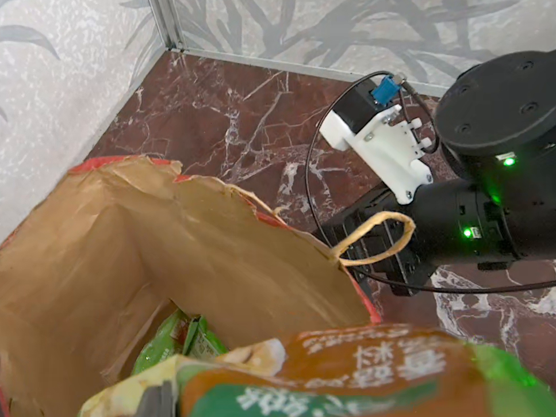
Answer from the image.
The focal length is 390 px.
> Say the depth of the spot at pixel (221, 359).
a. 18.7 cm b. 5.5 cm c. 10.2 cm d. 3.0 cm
c
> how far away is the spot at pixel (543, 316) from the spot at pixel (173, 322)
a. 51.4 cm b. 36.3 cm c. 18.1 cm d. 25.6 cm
b
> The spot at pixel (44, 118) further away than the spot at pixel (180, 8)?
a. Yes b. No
b
